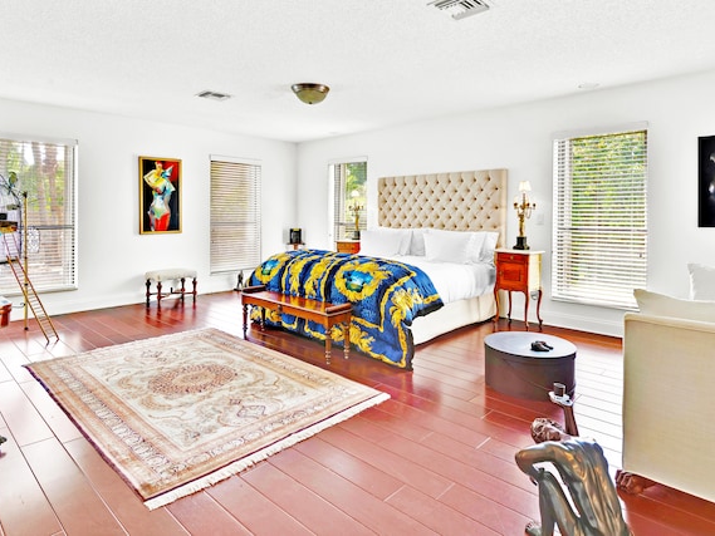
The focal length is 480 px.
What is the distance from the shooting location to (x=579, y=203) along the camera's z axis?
5059 millimetres

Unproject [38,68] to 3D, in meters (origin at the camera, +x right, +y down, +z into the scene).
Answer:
(-2.79, -1.75, 4.28)

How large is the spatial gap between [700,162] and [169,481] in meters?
4.88

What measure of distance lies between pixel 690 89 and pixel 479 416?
12.1 ft

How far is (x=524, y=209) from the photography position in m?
5.37

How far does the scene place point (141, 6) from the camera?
119 inches

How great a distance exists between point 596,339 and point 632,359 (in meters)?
3.06

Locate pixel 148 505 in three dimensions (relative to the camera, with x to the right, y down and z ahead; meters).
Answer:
(-0.88, 1.00, 2.05)

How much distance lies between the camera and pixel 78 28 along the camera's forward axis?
3365 mm

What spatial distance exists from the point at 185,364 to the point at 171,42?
248 centimetres

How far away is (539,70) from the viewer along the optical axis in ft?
13.7

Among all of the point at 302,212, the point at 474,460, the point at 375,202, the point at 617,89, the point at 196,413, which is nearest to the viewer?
the point at 474,460

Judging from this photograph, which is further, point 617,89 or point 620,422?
point 617,89

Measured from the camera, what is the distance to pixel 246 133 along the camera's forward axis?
24.8ft

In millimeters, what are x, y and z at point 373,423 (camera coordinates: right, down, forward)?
(98, 924, 2832)

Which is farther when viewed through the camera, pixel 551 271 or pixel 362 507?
pixel 551 271

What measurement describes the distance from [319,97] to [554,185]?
271 centimetres

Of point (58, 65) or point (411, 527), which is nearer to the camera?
point (411, 527)

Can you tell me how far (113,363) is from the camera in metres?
3.92

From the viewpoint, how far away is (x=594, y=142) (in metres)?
4.92

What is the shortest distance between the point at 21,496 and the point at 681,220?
17.3ft

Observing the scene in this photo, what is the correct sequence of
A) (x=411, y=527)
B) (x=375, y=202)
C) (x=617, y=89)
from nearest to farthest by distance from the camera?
(x=411, y=527) → (x=617, y=89) → (x=375, y=202)

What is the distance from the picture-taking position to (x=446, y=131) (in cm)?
619
